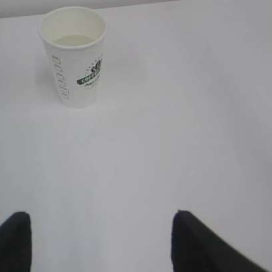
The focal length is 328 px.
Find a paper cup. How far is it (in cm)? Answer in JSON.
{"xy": [73, 56], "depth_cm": 40.2}
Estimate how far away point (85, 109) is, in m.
0.489
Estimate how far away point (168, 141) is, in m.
0.449
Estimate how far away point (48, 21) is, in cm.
43.5
